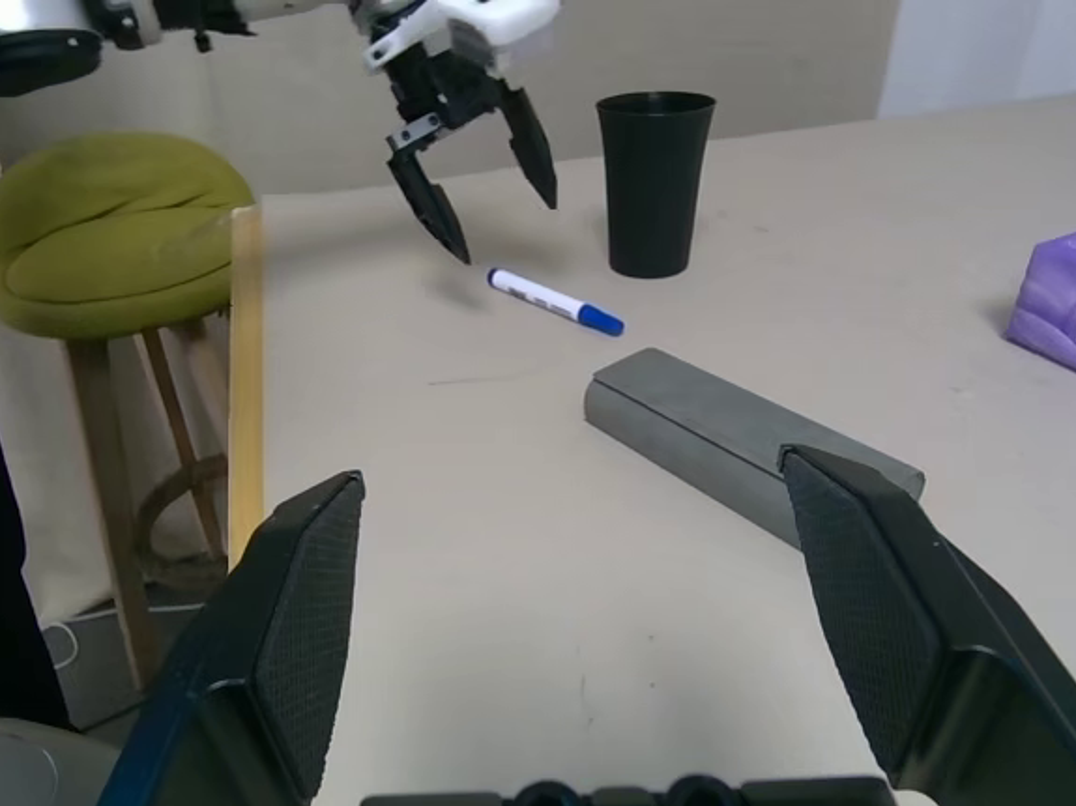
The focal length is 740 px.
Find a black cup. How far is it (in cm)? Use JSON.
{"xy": [657, 182], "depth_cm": 51.6}
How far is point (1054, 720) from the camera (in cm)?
6.9
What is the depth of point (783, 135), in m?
0.889
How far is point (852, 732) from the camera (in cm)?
24.3
